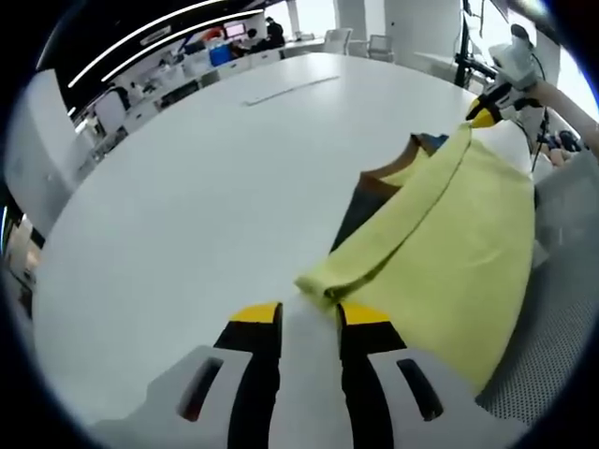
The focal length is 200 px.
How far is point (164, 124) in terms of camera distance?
1.549 feet

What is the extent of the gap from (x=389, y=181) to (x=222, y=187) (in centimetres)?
19.3

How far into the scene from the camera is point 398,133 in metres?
0.256

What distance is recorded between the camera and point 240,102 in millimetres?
421

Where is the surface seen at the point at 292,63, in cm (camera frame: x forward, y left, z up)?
(72.0, 7.0, 73.5)

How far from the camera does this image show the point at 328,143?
0.827 ft

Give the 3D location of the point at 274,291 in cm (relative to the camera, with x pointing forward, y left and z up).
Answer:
(14.5, 2.5, -5.6)

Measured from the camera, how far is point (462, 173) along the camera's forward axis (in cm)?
19.0

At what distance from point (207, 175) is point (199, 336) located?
20.5 centimetres

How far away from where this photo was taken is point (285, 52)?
2.158 meters

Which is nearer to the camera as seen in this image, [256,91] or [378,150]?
[378,150]

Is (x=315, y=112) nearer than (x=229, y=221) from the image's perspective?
No

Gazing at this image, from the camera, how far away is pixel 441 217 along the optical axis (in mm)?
159

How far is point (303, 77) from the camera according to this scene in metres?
0.502

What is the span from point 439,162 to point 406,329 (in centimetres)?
20.0

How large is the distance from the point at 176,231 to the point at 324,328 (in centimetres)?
18.8

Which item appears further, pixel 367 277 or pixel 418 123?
pixel 418 123
